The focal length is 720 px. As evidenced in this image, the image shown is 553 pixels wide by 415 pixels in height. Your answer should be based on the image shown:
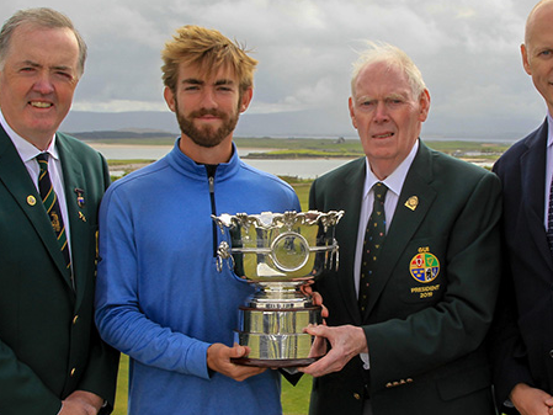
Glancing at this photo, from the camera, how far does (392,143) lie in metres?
4.67

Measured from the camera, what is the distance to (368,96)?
4.72 m

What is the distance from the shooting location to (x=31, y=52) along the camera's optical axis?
437 cm

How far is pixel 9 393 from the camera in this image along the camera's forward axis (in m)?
4.06

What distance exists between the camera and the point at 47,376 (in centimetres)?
432

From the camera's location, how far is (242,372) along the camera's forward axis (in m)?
4.08

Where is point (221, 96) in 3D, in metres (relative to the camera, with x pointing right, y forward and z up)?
(-0.34, 4.56, 0.69)

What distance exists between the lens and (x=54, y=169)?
181 inches

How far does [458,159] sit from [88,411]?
2.82 metres

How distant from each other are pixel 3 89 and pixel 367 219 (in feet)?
7.84

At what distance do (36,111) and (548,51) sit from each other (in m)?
3.08

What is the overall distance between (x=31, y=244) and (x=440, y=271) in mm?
2451

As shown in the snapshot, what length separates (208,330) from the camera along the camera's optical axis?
14.5ft

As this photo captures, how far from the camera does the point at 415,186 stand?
4611 millimetres

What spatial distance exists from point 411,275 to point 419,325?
0.33 m

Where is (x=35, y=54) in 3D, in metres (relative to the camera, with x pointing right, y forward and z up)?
(-1.42, 4.37, 0.90)

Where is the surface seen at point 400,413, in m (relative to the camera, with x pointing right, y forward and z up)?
(0.78, 4.46, -1.28)

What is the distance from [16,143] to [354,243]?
7.09 ft
